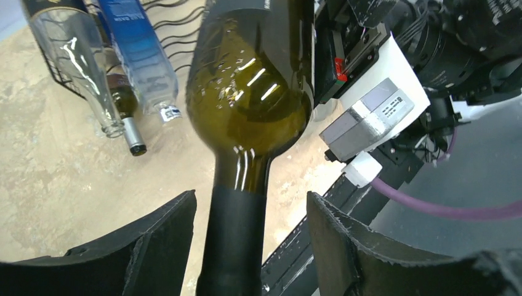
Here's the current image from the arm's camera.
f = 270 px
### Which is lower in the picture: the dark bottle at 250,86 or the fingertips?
The fingertips.

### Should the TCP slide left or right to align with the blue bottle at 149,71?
left

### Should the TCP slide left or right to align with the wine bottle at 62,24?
left

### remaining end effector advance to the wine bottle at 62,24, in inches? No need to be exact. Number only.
12

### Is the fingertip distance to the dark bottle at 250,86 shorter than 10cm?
Yes.

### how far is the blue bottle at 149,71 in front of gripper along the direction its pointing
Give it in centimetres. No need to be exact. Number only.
28

